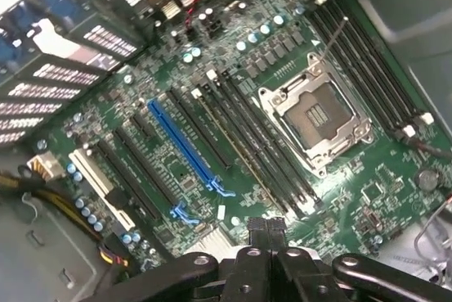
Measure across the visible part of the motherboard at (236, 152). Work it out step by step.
Physical span ≈ 30.7 cm
Endpoints: (121, 241), (383, 42)
Apparent span = sqrt((383 - 121)^2 + (241 - 42)^2) = 329 px
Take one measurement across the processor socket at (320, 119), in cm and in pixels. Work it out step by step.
Physical span ≈ 8.4 cm
Endpoints: (291, 79), (343, 151)
Apparent span = sqrt((343 - 291)^2 + (151 - 79)^2) = 89 px
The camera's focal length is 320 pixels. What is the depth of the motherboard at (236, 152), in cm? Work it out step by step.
Depth = focal length * physical span / apparent span = 320 * 30.7 / 329 = 29.9 cm
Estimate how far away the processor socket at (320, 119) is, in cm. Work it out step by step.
Depth = focal length * physical span / apparent span = 320 * 8.4 / 89 = 30.2 cm
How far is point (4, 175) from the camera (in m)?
0.233
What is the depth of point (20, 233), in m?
0.235
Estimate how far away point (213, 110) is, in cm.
29.9
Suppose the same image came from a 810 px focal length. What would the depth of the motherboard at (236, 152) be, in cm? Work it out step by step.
Depth = focal length * physical span / apparent span = 810 * 30.7 / 329 = 75.6 cm
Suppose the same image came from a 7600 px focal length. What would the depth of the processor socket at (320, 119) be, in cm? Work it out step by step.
Depth = focal length * physical span / apparent span = 7600 * 8.4 / 89 = 717.3 cm
